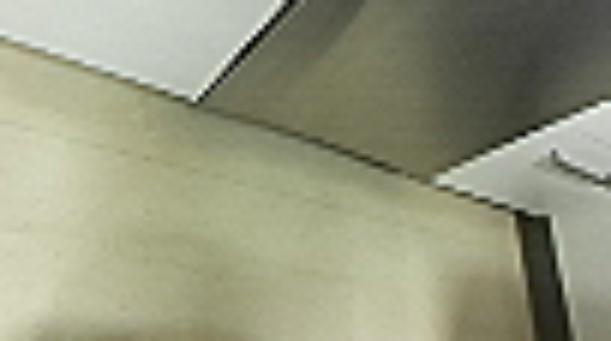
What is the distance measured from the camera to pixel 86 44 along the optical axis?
91.4 cm

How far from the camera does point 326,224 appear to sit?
125.0cm

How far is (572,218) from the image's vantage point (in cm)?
147.8

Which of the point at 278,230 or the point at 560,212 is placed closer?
the point at 278,230

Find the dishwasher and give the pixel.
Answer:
(494,38)

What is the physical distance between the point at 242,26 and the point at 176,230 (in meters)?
0.410

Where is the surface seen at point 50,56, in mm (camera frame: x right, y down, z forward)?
(-466, -209, 1020)

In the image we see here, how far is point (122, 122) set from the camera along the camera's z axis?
1.056 m

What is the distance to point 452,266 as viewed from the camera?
1444mm

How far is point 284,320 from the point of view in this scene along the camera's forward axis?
1097 millimetres

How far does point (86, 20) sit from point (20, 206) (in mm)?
320

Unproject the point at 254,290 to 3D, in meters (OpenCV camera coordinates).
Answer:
(-0.101, 0.240, 1.082)

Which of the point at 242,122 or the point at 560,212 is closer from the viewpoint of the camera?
the point at 242,122

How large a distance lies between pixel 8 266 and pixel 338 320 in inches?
25.34

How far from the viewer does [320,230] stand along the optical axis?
1.236 m

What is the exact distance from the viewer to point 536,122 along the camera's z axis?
1.063 m

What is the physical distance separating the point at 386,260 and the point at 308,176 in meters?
0.284

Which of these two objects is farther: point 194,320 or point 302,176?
point 302,176
